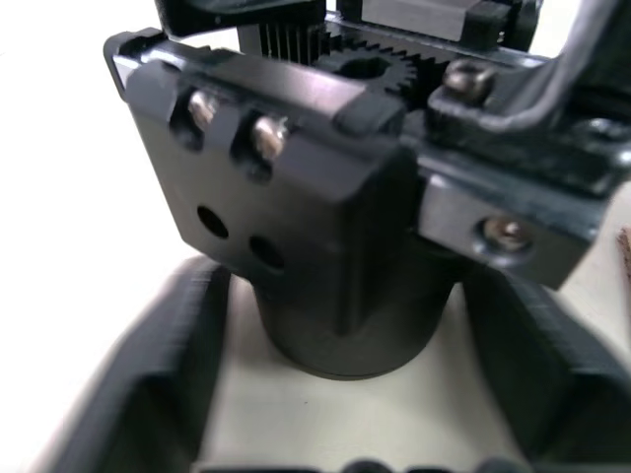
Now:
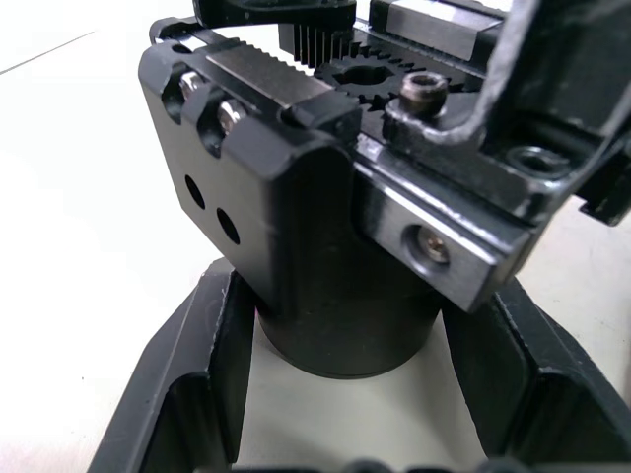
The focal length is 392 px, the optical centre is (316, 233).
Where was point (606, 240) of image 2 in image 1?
hidden
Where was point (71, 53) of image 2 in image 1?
out of view
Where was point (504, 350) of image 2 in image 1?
on the gripper
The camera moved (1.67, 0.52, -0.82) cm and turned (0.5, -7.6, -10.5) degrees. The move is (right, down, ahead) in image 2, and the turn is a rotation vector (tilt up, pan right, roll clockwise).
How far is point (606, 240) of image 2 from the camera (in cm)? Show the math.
Match in image 1: hidden, so can't triangulate
Depth by eye: about 12.1 cm
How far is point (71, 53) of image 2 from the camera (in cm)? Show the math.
Match in image 1: out of view, so can't triangulate
Depth by eye: about 21.2 cm
